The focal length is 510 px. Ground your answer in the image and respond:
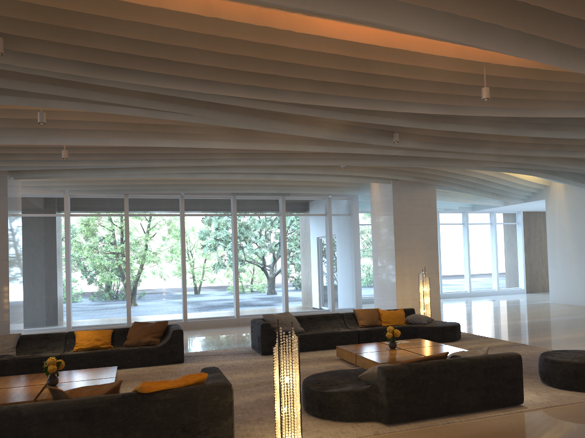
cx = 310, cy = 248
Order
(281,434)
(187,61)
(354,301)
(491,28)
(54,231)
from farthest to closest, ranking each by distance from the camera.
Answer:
(354,301)
(54,231)
(187,61)
(491,28)
(281,434)

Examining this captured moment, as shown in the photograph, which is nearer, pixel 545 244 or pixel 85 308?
pixel 85 308

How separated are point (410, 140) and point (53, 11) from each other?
556 cm

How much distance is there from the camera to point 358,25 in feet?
17.3

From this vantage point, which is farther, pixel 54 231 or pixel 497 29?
pixel 54 231

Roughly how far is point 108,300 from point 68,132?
6.38 m

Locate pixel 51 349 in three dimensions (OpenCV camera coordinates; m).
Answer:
(-4.25, 1.68, 8.34)

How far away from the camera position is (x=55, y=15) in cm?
433

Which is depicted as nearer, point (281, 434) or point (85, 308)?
point (281, 434)

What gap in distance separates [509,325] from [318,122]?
24.2 feet

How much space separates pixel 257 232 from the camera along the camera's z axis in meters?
14.1

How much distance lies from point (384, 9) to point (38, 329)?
1151cm

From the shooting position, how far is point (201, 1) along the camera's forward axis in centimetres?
458

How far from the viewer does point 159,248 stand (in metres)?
13.2

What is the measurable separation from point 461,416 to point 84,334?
6.23 metres

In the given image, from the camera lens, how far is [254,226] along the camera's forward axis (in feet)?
46.2

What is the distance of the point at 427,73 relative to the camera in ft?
19.6

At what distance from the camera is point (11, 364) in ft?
25.2

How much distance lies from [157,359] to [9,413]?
14.7 feet

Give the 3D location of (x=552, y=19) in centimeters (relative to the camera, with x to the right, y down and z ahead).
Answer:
(218, -207, 457)

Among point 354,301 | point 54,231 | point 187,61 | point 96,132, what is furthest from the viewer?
point 354,301

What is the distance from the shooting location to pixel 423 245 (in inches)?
502

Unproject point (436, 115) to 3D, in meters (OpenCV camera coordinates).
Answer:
(1.79, -1.88, 7.17)
